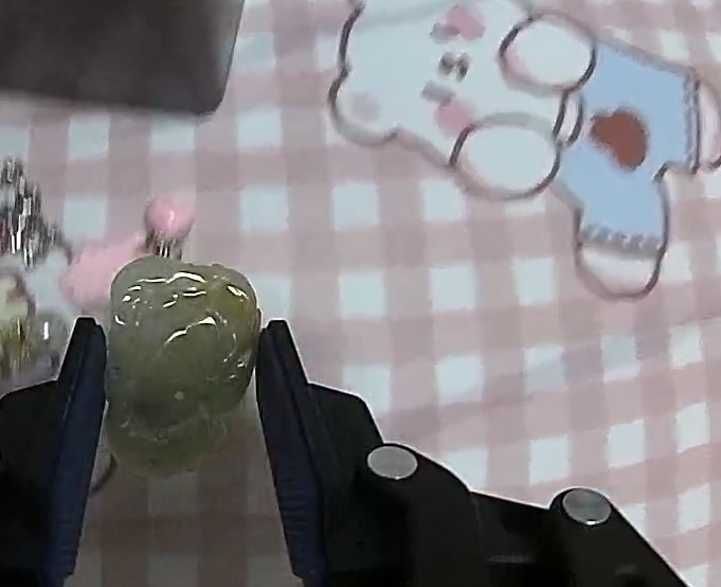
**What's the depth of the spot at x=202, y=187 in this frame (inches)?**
Somewhere near 6.7 inches.

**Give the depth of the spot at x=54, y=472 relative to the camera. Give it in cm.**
7.7 centimetres.

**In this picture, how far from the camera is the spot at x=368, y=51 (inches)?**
I'd say 7.3 inches.

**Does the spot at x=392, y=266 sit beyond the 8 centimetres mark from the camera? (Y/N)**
Y

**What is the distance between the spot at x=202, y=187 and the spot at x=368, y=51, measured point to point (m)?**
roughly 0.064 metres

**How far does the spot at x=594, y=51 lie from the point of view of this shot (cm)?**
The camera is 19.5 centimetres from the spot at x=594, y=51.

